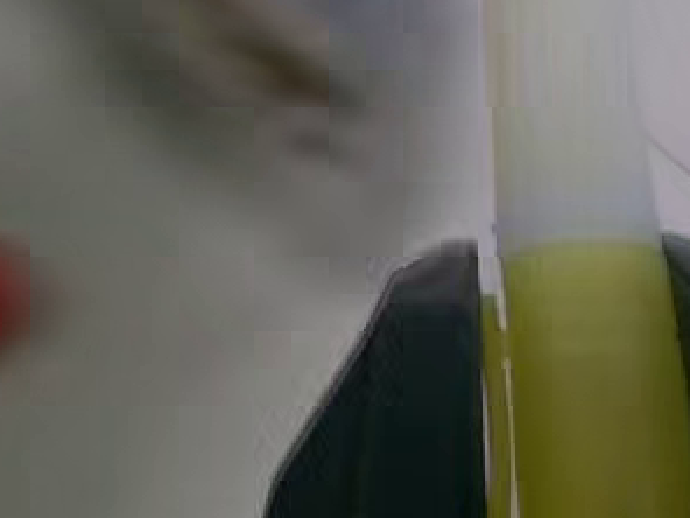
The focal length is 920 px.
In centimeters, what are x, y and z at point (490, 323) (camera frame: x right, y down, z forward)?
(1.4, 0.6, 8.6)

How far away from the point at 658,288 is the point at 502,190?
2.0 centimetres

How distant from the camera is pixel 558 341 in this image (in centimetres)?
8.0

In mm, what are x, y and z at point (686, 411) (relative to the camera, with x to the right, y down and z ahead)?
(29, 13, 75)

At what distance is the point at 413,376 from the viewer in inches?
2.83

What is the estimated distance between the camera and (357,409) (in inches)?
2.76

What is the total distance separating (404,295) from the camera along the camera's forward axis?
0.270 ft

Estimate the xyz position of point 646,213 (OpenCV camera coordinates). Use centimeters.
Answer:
(3.0, -0.4, 8.8)

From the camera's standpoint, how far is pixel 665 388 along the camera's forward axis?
7.6 cm

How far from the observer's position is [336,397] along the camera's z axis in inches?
2.83

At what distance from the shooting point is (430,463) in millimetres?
65

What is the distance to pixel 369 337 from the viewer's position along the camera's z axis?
3.03 inches

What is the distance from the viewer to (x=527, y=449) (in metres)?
0.078
